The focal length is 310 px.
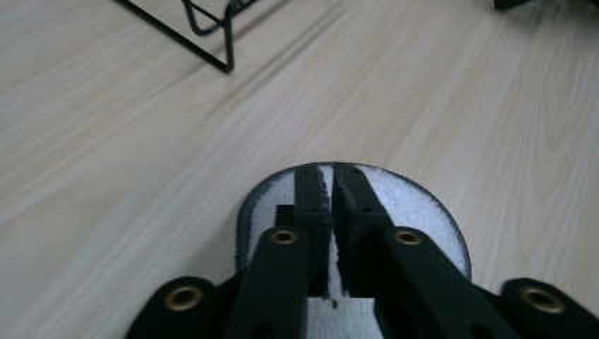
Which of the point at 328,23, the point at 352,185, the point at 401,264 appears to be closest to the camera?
the point at 401,264

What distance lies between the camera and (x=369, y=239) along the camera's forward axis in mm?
78

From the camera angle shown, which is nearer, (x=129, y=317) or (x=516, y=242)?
(x=129, y=317)

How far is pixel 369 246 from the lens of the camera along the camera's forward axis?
7.8 centimetres

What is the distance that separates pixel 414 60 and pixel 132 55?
17.5 centimetres

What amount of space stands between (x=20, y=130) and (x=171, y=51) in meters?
0.082

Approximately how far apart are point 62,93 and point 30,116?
1.7 cm

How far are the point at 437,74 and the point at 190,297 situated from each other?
0.204 metres

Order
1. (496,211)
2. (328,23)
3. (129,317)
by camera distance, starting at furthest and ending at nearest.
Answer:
(328,23) → (496,211) → (129,317)

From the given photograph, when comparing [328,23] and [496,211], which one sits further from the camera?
[328,23]

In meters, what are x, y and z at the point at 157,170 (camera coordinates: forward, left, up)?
(0.140, 0.065, 0.000)

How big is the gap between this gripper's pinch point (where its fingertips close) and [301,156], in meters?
0.046

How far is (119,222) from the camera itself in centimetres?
12.7

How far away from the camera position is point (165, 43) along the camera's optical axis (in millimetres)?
177

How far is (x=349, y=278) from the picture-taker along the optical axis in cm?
8.2

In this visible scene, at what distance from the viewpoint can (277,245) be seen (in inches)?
2.67

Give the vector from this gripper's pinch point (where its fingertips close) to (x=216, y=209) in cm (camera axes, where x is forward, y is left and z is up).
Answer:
(2.3, 4.6, -1.0)

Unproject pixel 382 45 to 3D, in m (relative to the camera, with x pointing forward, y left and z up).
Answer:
(0.208, -0.056, 0.084)

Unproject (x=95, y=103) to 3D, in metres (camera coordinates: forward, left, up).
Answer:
(0.151, 0.101, 0.033)

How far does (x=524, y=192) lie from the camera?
169 millimetres

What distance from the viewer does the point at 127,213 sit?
0.129 meters

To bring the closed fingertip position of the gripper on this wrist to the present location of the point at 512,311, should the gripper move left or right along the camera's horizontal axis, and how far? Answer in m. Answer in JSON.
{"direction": "right", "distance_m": 0.028}

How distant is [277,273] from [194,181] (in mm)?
94

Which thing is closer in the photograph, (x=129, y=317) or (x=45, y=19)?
(x=129, y=317)

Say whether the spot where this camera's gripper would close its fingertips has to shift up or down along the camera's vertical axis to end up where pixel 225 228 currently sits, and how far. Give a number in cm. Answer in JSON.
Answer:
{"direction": "down", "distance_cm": 1.8}

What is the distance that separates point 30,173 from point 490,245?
21.4 cm

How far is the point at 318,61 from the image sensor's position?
19.0 cm
